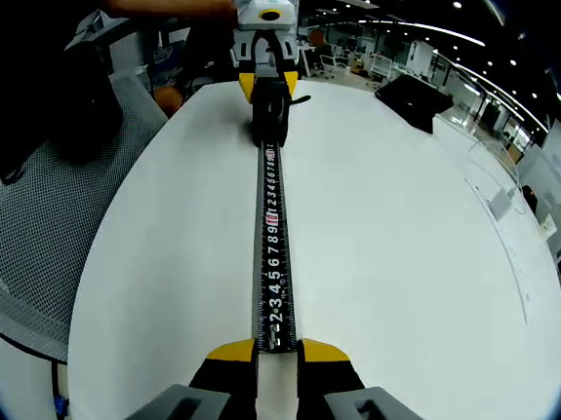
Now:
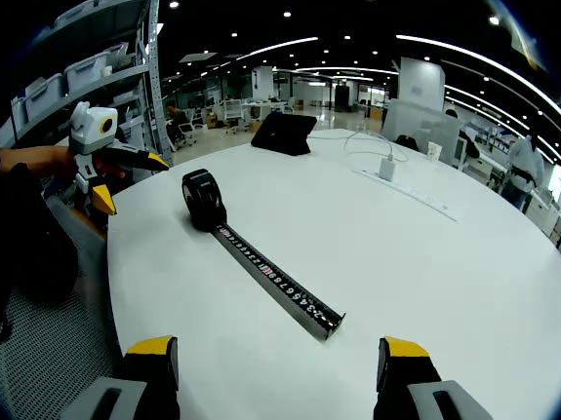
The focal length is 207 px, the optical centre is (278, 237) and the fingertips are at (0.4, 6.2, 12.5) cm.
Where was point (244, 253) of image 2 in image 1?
[267, 186]
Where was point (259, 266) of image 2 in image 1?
[268, 209]
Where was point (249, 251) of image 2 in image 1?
[274, 187]
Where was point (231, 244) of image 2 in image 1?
[264, 169]
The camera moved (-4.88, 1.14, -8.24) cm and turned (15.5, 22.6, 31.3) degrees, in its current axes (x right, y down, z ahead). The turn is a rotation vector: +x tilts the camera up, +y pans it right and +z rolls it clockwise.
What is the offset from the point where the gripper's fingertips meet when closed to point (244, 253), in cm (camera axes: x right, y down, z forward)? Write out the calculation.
Match in image 1: (267, 186)
Lens distortion: small
Without the rotation = (267, 186) rotated by (-15.5, -22.6, -31.3) degrees = (171, 276)
Shift in x = 171 - 244 = -73 px
Pixels from centre = 171 - 278 = -107 px
Depth = (focal length · move right - pixels from centre · move ahead) / shift = (207 · (-4.88) - (-107) · (-8.24)) / (-73) = (-1010.16 - 881.68) / (-73) = -1891.84 / (-73) = 25.9 cm
Right of the camera = (x - centre x) · depth / focal length = (244 - 278) · 25.9 / 207 = -4.3 cm
Down from the camera = (y - centre y) · depth / focal length = (253 - 237) · 25.9 / 207 = 2.0 cm
Offset = (right, down, depth) - fingertips = (-4.3, 2.0, 25.9) - (0.4, 6.2, 12.5) = (-4.7, -4.2, 13.4) cm
Between the fingers? no
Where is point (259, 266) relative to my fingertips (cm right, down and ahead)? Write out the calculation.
Match in image 1: (268, 209)
Lens distortion: small
Without the rotation = (268, 209) rotated by (-15.5, -22.6, -31.3) degrees = (184, 298)
Shift in x = 184 - 259 = -75 px
Pixels from centre = 184 - 278 = -94 px
Depth = (focal length · move right - pixels from centre · move ahead) / shift = (207 · (-4.88) - (-94) · (-8.24)) / (-75) = (-1010.16 - 774.56) / (-75) = -1784.72 / (-75) = 23.8 cm
Right of the camera = (x - centre x) · depth / focal length = (259 - 278) · 23.8 / 207 = -2.2 cm
Down from the camera = (y - centre y) · depth / focal length = (266 - 237) · 23.8 / 207 = 3.3 cm
Offset = (right, down, depth) - fingertips = (-2.2, 3.3, 23.8) - (0.4, 6.2, 12.5) = (-2.6, -2.9, 11.3) cm
Between the fingers? no
